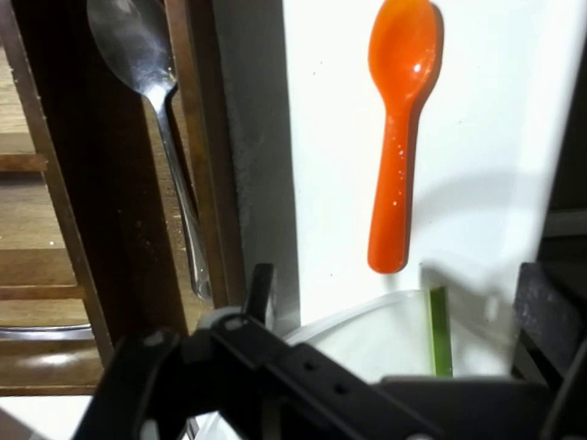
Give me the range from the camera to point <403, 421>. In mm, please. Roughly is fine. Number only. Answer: 72
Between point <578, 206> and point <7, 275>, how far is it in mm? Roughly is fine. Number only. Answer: 1322
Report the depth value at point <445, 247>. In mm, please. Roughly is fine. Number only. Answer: 279
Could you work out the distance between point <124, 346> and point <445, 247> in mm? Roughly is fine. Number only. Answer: 220
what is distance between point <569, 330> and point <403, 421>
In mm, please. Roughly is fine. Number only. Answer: 81
